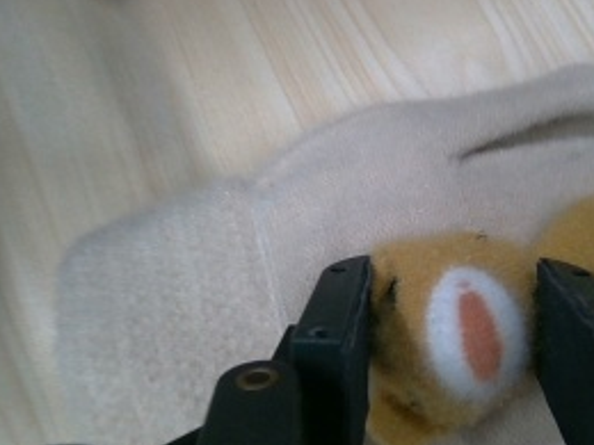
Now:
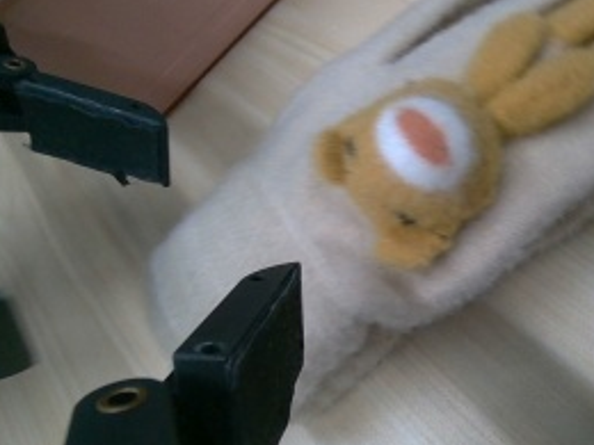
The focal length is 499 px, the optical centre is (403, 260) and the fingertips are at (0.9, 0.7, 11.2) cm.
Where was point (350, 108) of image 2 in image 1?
[400, 212]
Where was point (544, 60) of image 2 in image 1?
out of view
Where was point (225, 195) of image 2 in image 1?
[202, 219]
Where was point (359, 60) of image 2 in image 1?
[426, 134]
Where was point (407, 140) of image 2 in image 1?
[462, 338]
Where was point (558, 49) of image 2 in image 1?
out of view
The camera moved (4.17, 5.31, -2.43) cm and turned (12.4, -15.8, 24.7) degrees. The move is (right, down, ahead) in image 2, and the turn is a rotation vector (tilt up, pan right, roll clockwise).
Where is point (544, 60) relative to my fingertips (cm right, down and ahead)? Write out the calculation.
Match in image 1: out of view, so can't triangulate
Depth ≈ 12.7 cm
Right of the camera = (x - centre x) * depth / focal length = (544 - 403) * 12.7 / 499 = 3.6 cm
Down from the camera = (y - centre y) * depth / focal length = (60 - 260) * 12.7 / 499 = -5.1 cm
Offset = (right, down, depth) - fingertips = (3.6, -5.1, 12.7) - (0.9, 0.7, 11.2) = (2.7, -5.8, 1.5) cm
Would closing now pinch that exact spot? no
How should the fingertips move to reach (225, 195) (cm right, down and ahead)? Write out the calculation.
Match in image 1: (202, 219)
Lens distortion: small
Without the rotation = (202, 219) rotated by (-12.4, 15.8, -24.7) degrees = (367, 380)
Disparity in y = 380 - 195 = 185 px
Pixels from centre = 380 - 260 = 120 px
Depth = (focal length * move down - pixels from centre * move ahead) / disparity = (499 * 5.31 - 120 * (-2.43)) / 185 = (2649.69 - (-291.6)) / 185 = 2941.29 / 185 = 15.9 cm
Right of the camera = (x - centre x) * depth / focal length = (225 - 403) * 15.9 / 499 = -5.7 cm
Down from the camera = (y - centre y) * depth / focal length = (195 - 260) * 15.9 / 499 = -2.1 cm
Offset = (right, down, depth) - fingertips = (-5.7, -2.1, 15.9) - (0.9, 0.7, 11.2) = (-6.6, -2.8, 4.7) cm
Would closing now pinch that exact spot? no
